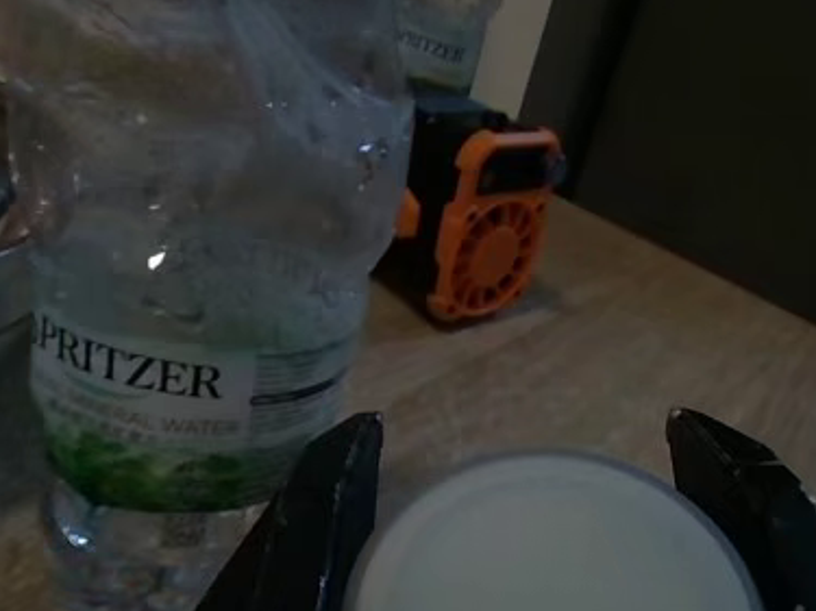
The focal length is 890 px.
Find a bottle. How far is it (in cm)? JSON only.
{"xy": [212, 109], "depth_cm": 13.6}
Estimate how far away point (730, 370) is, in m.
0.41
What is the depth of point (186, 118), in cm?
13.6
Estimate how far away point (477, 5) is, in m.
0.45
